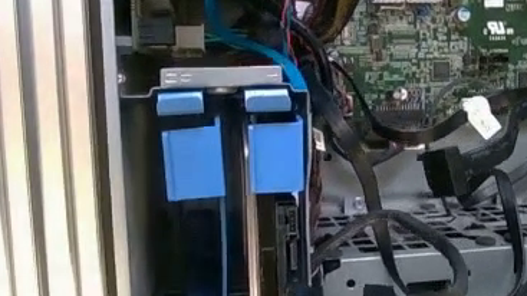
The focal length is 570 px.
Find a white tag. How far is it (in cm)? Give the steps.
Pixel: (476, 105)
Edge pixels: (471, 98), (492, 136)
Size in pixels = √((492 − 471)² + (136 − 98)²) = 43 px
Real size ≈ 1.9 cm
Distance from the camera = focal length × real size / size in pixels = 570 × 1.9 / 43 = 25.2 cm
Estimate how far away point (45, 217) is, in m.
0.19
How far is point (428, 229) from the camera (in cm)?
30.9
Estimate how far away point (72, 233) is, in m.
0.19
